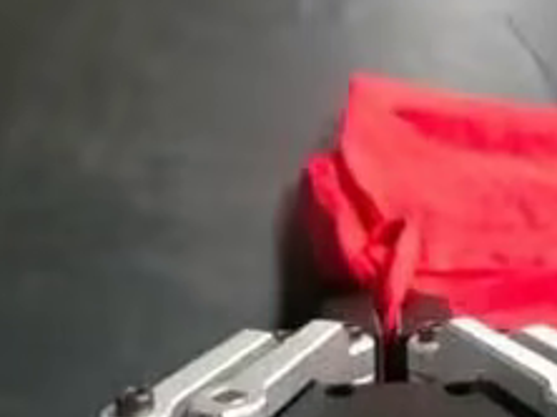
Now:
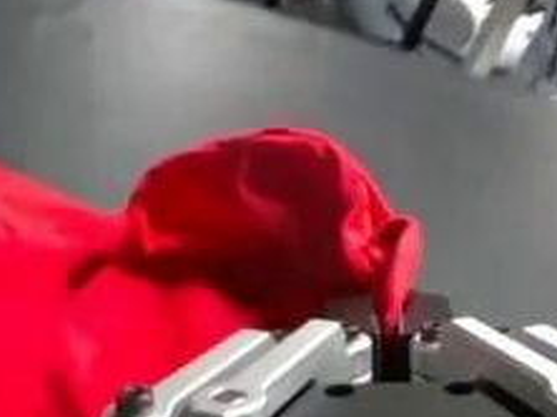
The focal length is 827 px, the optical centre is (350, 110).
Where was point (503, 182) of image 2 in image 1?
out of view
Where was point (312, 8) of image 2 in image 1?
out of view
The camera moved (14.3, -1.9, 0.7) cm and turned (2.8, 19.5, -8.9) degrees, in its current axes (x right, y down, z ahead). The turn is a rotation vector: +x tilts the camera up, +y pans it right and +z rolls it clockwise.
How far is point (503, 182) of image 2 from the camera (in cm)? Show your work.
Match in image 1: out of view, so can't triangulate
Estimated depth: about 57.2 cm
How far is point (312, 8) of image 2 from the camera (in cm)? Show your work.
Match in image 1: out of view, so can't triangulate
Estimated depth: about 286.7 cm
